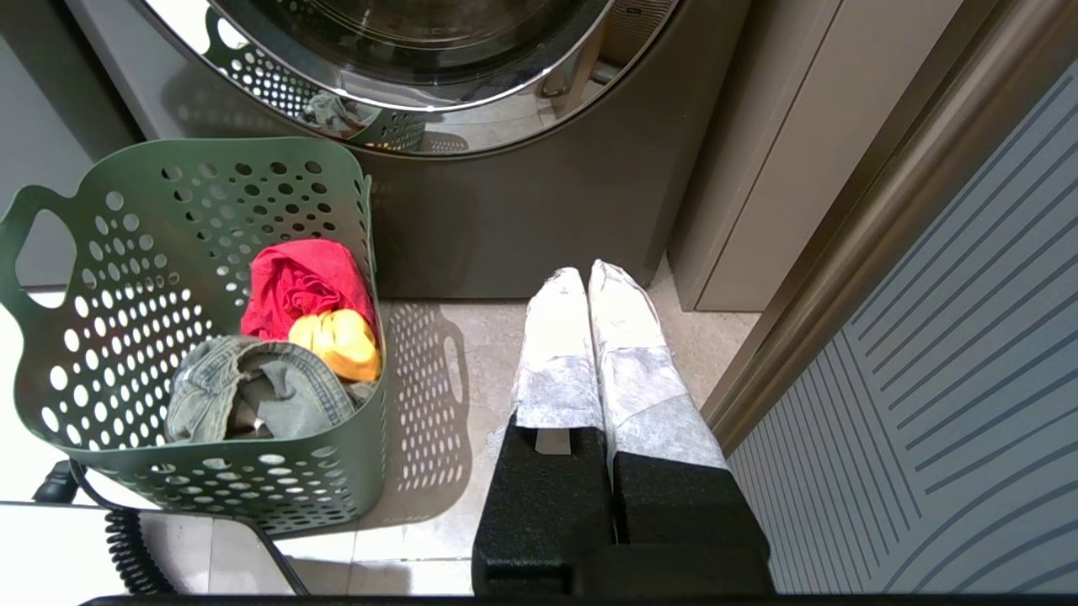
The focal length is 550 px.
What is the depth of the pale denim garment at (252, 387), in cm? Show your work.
Physical size ≈ 17.7 cm
Edge pixels: (171, 391), (341, 383)
Apparent size = √((341 − 171)² + (391 − 383)²) = 170 px
Depth = focal length × physical size ÷ apparent size = 550 × 17.7 ÷ 170 = 57.3 cm
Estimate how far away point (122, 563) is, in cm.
36.4
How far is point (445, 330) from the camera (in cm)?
82.0
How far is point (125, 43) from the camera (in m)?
0.526
